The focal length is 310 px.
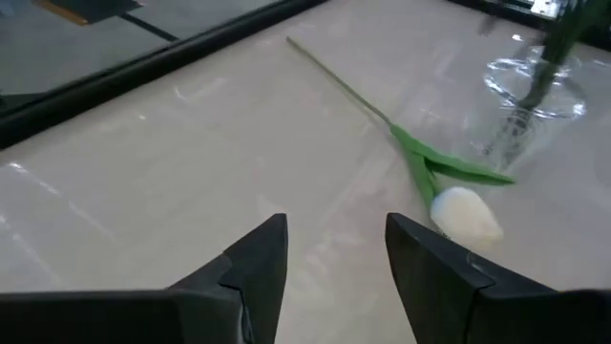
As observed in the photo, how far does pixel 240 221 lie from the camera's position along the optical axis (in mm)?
217

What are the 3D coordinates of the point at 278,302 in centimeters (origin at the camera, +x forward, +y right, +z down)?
(9.0, -0.9, 3.7)

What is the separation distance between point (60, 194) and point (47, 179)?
20 millimetres

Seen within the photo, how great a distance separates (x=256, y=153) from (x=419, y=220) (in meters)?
0.141

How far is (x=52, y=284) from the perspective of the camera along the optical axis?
6.97 inches

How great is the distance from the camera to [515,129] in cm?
21.6

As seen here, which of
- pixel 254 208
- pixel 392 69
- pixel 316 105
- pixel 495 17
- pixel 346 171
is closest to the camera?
pixel 254 208

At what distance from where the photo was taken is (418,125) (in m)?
0.308

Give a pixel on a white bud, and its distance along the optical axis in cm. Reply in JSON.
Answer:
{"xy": [466, 212], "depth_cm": 19.6}

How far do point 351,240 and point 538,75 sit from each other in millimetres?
167

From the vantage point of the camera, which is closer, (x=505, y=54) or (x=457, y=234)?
(x=457, y=234)

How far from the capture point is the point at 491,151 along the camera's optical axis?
238 mm

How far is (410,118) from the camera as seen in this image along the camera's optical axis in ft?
1.030

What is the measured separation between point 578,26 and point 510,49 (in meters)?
0.310

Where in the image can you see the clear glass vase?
[532,91]

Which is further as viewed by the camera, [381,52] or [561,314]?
[381,52]

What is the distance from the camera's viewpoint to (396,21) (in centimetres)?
47.2

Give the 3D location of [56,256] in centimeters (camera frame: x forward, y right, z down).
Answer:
(18.8, -15.5, 5.0)

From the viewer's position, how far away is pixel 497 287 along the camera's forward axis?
5.9 cm
